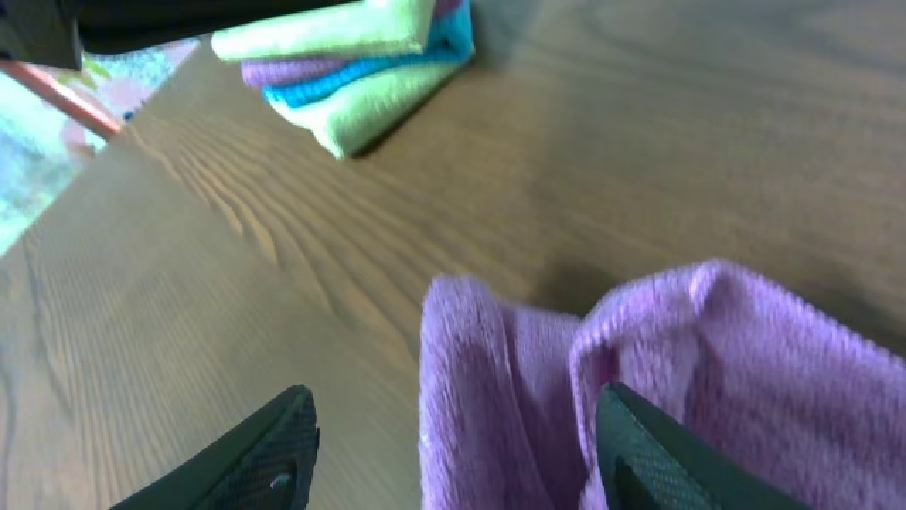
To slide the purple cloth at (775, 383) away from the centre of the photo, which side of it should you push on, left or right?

left

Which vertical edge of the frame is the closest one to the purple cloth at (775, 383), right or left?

right

